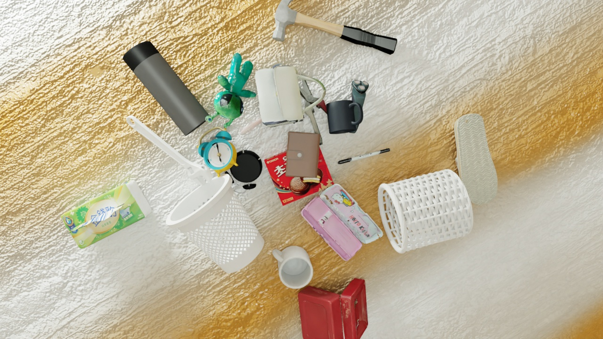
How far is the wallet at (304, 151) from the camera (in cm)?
115.0
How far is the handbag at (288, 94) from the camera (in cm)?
111.3
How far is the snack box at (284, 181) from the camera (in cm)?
118.3
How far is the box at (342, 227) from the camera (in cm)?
120.4
